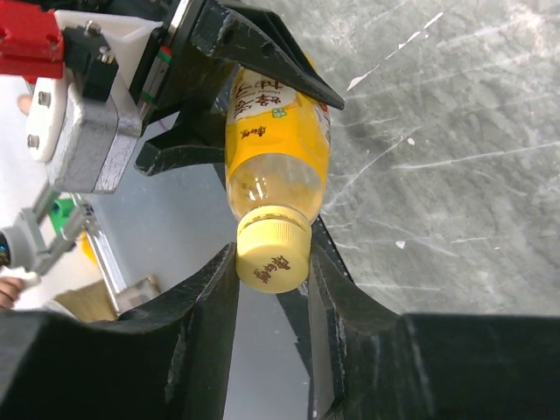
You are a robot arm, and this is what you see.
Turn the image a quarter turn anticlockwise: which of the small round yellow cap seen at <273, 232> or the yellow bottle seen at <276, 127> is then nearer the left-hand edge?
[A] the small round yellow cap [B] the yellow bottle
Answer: [B]
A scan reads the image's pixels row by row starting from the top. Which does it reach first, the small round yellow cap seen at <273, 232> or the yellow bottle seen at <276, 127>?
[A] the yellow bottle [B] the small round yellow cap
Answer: [A]
